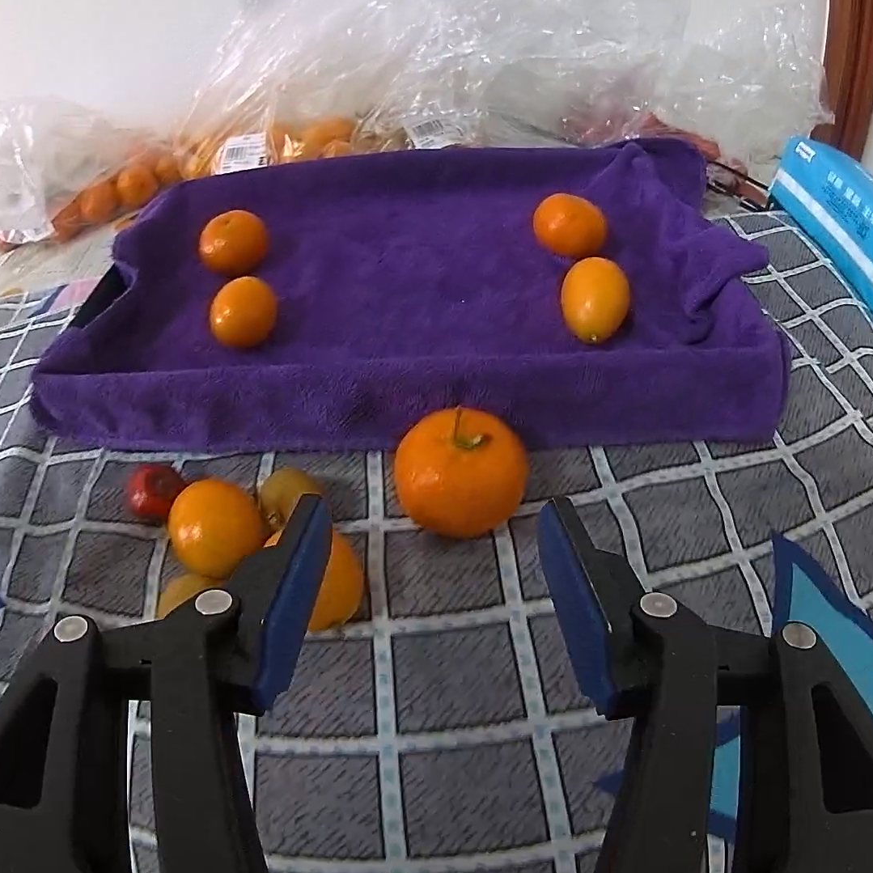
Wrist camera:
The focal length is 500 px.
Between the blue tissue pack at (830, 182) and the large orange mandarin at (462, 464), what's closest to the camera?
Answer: large orange mandarin
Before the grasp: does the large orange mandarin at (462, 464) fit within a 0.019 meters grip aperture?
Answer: Nope
